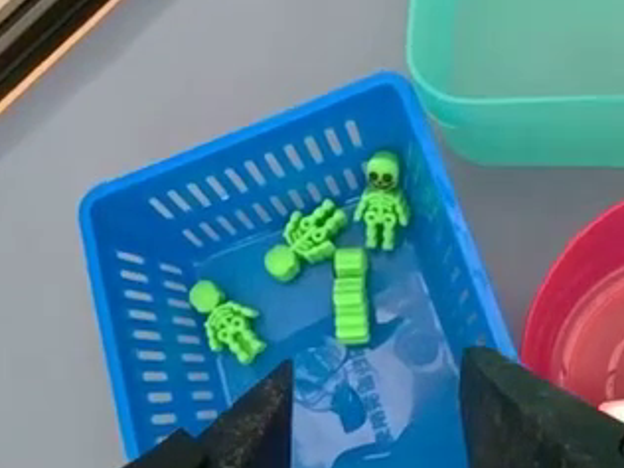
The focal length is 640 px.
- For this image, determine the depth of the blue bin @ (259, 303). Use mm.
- 241mm.
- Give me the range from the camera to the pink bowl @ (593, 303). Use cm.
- Maybe 21.1cm.
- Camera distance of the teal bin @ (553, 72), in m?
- Around 0.242m.
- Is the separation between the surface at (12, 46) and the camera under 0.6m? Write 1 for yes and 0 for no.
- 1
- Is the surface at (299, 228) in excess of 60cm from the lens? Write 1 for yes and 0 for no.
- 0
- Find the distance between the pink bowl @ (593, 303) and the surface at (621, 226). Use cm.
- About 3.3cm.
